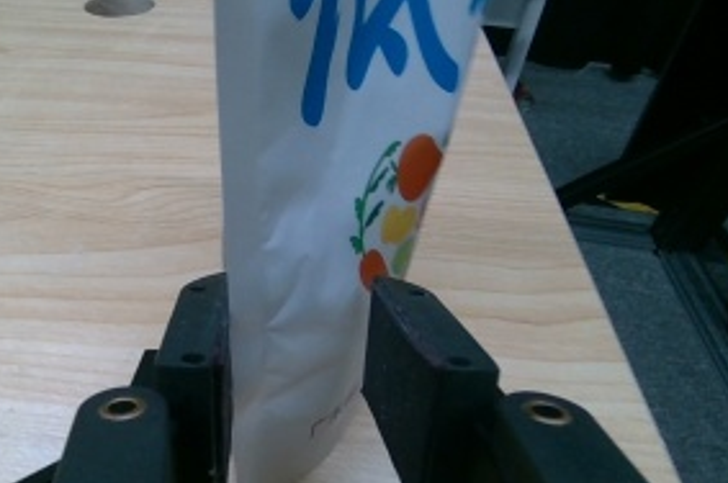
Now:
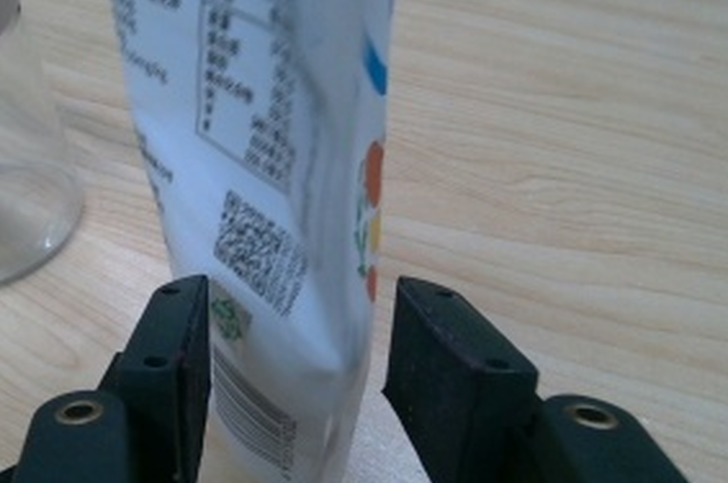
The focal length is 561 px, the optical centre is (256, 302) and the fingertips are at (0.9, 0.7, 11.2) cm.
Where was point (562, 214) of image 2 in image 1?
[165, 216]
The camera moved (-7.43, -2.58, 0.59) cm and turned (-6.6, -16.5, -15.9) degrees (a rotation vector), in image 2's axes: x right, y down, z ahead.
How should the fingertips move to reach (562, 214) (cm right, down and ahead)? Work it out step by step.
Match in image 1: (165, 216)
Lens distortion: small
With the camera's turn undone = (165, 216) rotated by (6.6, 16.5, 15.9) degrees = (363, 149)
Shift in x = 363 - 562 = -199 px
Pixels from centre = 363 - 256 = 107 px
Depth = (focal length · move right - pixels from centre · move ahead) / shift = (561 · (-7.43) - 107 · 0.59) / (-199) = (-4168.23 - 63.13) / (-199) = -4231.36 / (-199) = 21.3 cm
Right of the camera = (x - centre x) · depth / focal length = (562 - 256) · 21.3 / 561 = 11.6 cm
Down from the camera = (y - centre y) · depth / focal length = (214 - 302) · 21.3 / 561 = -3.3 cm
Offset = (right, down, depth) - fingertips = (11.6, -3.3, 21.3) - (0.9, 0.7, 11.2) = (10.7, -4.0, 10.1) cm
If I closed now, would that point be between the fingertips? no
